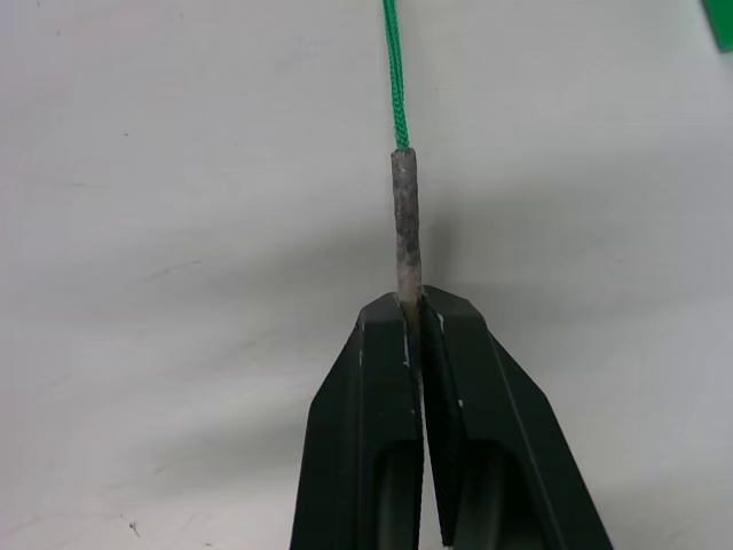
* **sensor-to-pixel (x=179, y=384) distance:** 10.2 cm.
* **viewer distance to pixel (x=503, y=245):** 10.4 cm.
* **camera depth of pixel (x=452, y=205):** 10.3 cm.
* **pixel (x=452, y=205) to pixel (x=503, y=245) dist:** 1.5 cm.
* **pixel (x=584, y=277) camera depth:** 10.6 cm.
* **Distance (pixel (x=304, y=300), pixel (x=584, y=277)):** 6.7 cm.
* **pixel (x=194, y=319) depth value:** 10.3 cm.
